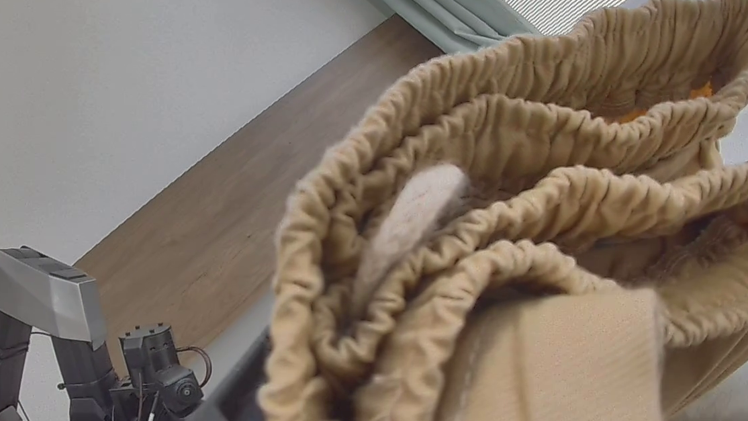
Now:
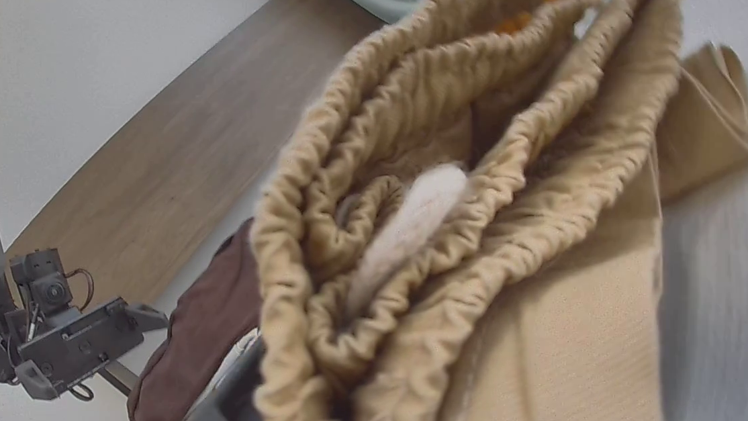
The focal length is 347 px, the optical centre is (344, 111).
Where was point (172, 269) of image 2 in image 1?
[240, 308]
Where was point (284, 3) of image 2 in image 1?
[372, 45]
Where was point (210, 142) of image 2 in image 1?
[290, 183]
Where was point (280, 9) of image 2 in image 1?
[368, 51]
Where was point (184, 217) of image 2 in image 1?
[258, 257]
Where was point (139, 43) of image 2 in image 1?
[225, 73]
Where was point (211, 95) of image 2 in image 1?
[295, 134]
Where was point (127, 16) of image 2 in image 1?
[214, 43]
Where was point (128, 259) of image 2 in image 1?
[196, 292]
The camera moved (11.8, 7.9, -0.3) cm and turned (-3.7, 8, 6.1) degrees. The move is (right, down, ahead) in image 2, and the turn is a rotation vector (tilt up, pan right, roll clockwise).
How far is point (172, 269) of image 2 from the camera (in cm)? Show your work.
In image 1: (240, 308)
Lens distortion: too large to triangulate
Depth ≈ 79.9 cm
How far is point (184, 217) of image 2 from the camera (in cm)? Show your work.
In image 1: (258, 257)
Lens distortion: too large to triangulate
Depth ≈ 86.3 cm
